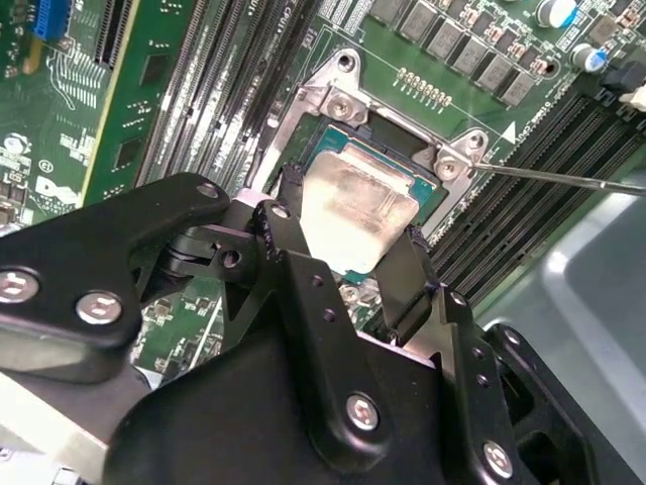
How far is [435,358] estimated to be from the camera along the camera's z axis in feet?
0.318

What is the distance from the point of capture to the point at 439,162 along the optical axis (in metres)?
0.145

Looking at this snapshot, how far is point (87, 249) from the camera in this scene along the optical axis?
69 mm

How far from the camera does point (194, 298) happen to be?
0.627 feet

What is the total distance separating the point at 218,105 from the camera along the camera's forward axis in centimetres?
13.8

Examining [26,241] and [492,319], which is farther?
[492,319]

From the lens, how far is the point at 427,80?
5.33 inches

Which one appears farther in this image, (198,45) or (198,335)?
(198,335)

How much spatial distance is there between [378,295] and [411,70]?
98 mm

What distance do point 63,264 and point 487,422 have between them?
3.11 inches

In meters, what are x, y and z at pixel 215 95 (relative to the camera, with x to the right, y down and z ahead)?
(-0.036, -0.050, 0.136)

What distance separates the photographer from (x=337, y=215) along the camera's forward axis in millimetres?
145

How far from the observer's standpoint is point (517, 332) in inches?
4.54

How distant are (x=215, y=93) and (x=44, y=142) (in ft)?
0.226

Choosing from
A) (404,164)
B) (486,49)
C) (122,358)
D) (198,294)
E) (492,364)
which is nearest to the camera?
(122,358)

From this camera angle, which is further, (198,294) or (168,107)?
(198,294)

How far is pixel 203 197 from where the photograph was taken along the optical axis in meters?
0.101

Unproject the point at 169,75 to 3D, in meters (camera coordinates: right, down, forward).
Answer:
(-0.049, -0.053, 0.129)

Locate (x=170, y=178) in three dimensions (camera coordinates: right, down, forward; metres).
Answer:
(-0.038, -0.016, 0.102)

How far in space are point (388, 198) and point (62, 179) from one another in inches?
4.97

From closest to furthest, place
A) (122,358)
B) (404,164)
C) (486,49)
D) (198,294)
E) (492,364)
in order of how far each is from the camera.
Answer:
(122,358)
(492,364)
(486,49)
(404,164)
(198,294)

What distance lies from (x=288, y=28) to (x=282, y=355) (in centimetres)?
10.2

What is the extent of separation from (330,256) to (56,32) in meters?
0.115
